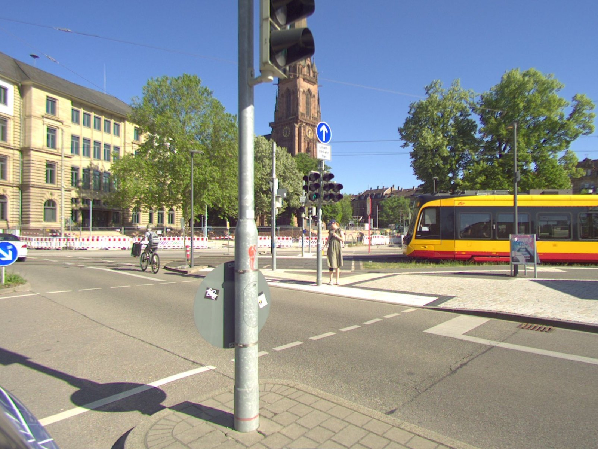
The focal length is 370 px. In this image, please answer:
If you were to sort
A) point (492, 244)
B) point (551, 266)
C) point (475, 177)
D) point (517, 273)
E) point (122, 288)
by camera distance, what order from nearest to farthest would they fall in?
point (122, 288)
point (517, 273)
point (551, 266)
point (492, 244)
point (475, 177)

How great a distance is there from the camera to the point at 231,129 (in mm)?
2413

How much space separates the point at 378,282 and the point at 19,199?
171 feet

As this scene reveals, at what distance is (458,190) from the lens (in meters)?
18.5

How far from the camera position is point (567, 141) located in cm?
4271

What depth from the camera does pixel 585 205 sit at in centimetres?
1661

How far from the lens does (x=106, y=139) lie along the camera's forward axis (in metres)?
58.8

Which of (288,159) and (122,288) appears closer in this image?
(122,288)

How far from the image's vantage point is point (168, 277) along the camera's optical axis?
13.0m

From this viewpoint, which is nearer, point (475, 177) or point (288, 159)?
point (475, 177)

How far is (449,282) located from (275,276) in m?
5.63

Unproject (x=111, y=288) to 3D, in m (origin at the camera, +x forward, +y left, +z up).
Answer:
(10.05, 4.96, -1.66)

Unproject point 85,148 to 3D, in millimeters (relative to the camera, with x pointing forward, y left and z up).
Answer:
(55442, 31059, 10782)

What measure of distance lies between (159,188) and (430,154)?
32257 millimetres

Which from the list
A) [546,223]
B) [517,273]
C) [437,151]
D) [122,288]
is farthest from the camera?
[437,151]

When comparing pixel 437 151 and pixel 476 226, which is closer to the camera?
pixel 476 226

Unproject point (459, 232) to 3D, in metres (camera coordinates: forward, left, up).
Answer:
(17.36, -7.58, -0.38)

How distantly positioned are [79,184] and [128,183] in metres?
15.9

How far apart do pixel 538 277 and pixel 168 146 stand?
5112 cm

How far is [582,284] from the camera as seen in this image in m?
9.48

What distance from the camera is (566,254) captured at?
16703 millimetres

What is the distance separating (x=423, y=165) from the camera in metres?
45.9

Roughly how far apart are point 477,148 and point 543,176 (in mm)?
10801
